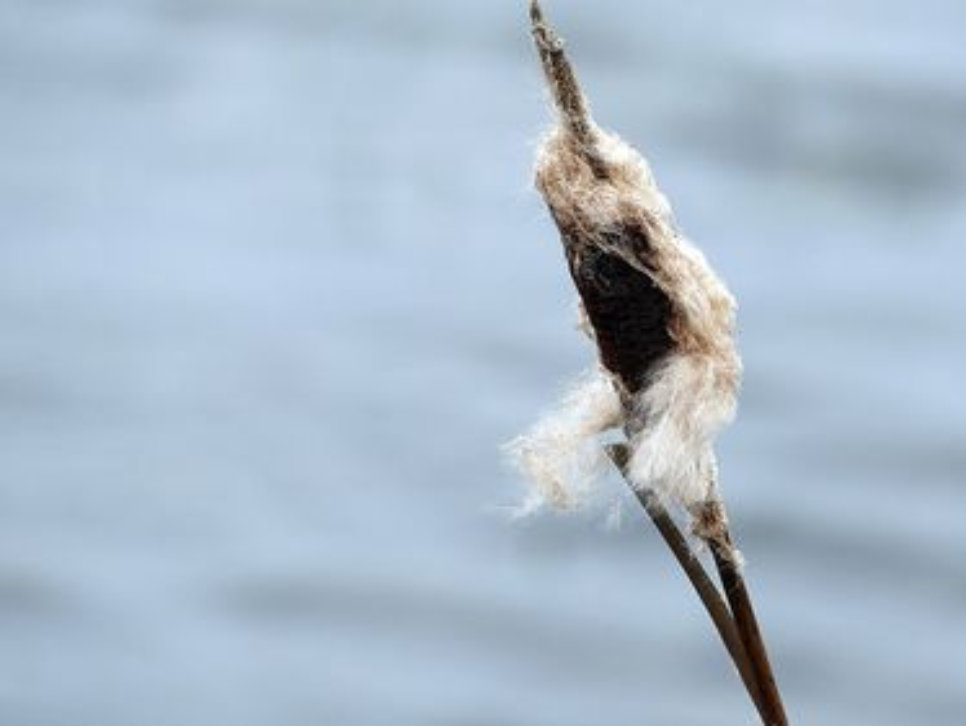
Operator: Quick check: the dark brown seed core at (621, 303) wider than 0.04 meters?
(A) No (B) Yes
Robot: (A)
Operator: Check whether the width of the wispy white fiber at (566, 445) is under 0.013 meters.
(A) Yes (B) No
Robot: (B)
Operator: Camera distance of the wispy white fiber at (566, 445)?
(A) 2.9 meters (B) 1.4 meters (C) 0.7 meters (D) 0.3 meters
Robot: (B)
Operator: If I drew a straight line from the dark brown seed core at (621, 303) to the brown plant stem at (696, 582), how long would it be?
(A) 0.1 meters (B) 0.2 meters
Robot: (A)
